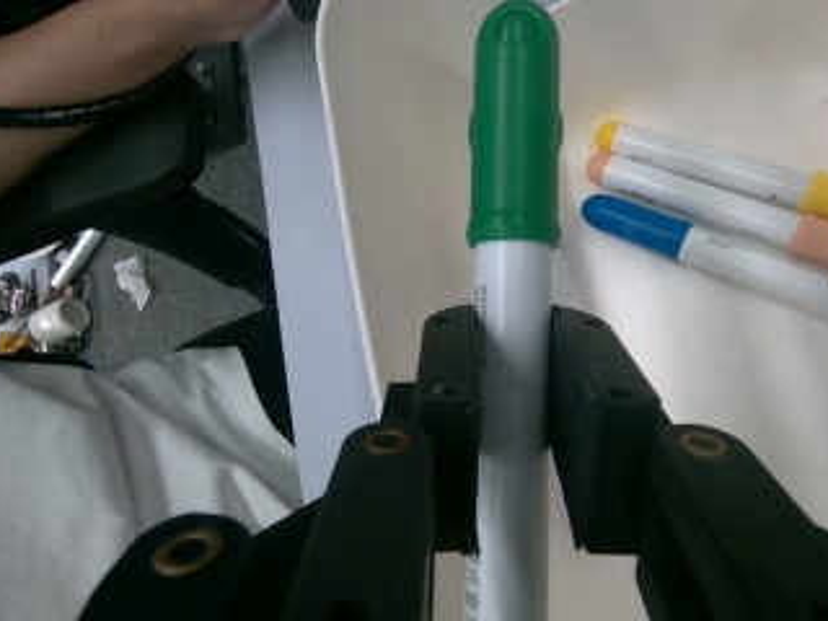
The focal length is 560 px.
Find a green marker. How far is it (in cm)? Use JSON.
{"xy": [511, 195], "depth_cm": 9.7}
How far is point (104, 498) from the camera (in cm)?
35.2
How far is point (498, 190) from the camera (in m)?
0.098
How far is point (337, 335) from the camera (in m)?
0.306
